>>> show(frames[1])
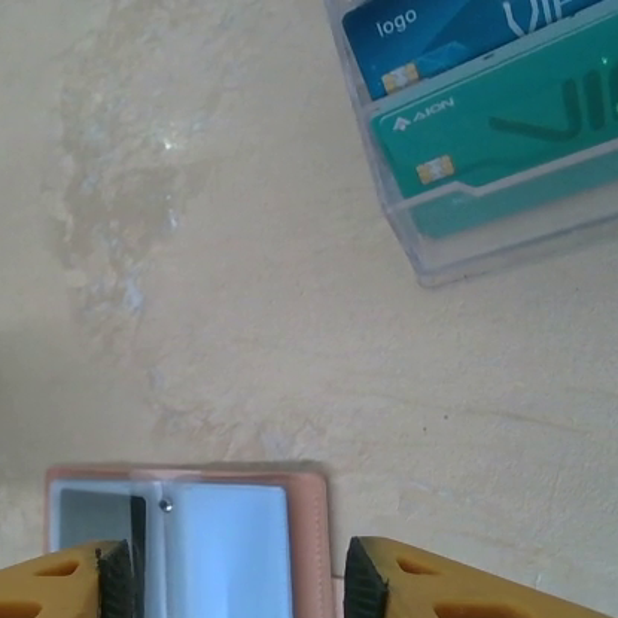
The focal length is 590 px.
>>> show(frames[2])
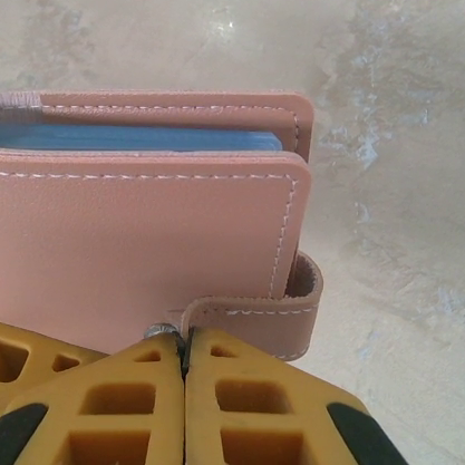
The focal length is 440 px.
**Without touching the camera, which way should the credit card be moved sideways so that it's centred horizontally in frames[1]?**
left

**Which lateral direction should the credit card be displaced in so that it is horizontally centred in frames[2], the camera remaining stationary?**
right

